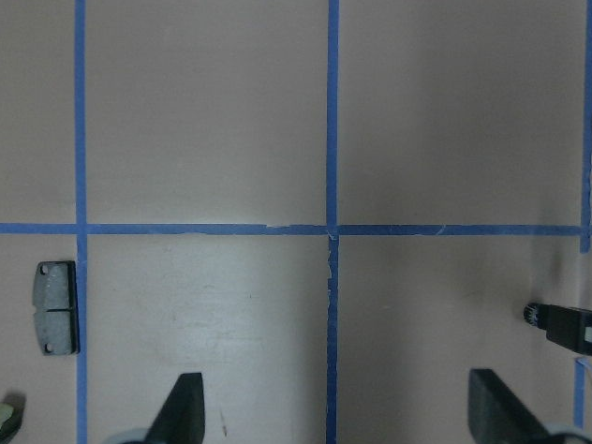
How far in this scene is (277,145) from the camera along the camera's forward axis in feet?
1.354

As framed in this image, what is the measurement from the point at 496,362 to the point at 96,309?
1.278ft

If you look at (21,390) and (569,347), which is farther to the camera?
(21,390)

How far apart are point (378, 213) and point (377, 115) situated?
0.092 metres

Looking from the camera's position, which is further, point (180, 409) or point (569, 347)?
point (569, 347)

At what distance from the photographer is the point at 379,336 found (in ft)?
1.370

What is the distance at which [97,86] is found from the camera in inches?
16.23

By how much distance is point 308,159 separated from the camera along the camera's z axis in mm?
413

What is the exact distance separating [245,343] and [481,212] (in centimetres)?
25.9

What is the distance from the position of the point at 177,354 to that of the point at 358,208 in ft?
0.733

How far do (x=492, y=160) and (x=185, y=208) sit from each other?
0.971ft

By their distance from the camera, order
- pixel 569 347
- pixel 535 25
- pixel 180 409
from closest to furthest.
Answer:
1. pixel 180 409
2. pixel 569 347
3. pixel 535 25

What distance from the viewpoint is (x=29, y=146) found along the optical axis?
41.4 centimetres

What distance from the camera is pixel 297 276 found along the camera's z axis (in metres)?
0.416

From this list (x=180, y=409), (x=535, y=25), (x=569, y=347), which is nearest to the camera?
(x=180, y=409)

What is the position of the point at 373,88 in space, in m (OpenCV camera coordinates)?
(0.073, -0.126, 0.411)

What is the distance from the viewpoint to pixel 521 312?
0.416m

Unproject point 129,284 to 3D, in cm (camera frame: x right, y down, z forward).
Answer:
(-15.9, 6.0, 41.7)

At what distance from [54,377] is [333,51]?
41.1 centimetres

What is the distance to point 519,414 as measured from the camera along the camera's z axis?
0.373 feet

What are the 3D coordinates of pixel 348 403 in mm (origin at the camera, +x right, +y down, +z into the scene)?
(51, 176, 419)

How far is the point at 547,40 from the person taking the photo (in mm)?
409
